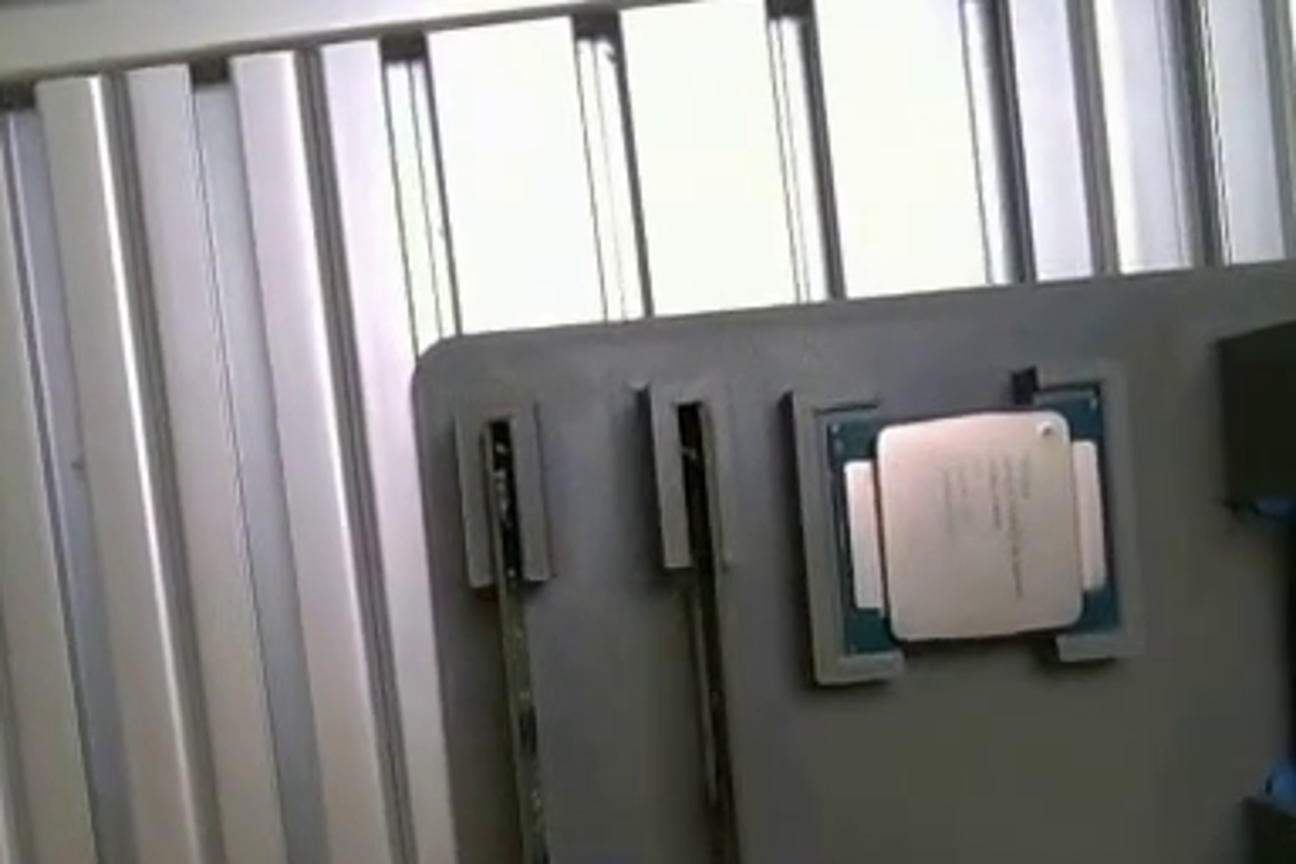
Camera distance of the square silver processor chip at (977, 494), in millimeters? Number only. 253
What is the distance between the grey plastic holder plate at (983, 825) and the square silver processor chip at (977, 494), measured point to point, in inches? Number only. 2.7
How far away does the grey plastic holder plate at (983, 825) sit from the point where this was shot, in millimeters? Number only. 269
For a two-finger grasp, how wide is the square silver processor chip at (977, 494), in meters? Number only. 0.038
